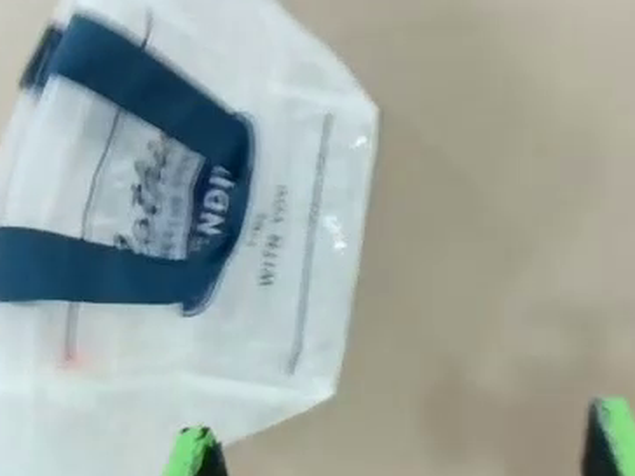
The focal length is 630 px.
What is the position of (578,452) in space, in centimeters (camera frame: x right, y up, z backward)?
(17.7, -14.4, -38.7)

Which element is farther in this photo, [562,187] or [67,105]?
[562,187]

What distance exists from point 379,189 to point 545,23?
0.643ft

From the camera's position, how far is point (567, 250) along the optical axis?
0.428m

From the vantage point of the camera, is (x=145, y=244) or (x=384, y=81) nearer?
(x=145, y=244)

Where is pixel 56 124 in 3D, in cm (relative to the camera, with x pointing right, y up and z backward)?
(-13.5, 6.0, -30.6)

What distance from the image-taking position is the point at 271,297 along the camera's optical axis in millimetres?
468

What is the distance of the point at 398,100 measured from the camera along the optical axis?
0.509m

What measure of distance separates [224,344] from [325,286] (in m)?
0.094

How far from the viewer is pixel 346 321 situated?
47.6 centimetres

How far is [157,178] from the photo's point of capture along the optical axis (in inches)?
14.78

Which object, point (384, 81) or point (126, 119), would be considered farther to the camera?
point (384, 81)

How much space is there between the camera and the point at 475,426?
0.420 meters

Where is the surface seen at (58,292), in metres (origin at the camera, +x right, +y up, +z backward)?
(-0.138, -0.027, -0.318)

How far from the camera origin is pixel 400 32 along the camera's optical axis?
0.525 metres

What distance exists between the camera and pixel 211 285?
1.395 ft

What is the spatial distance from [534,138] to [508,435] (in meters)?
0.221

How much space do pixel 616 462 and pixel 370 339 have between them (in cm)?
36.4

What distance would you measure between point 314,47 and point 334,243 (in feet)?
0.533

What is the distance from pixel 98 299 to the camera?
1.126 ft

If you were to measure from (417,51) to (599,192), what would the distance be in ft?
0.629
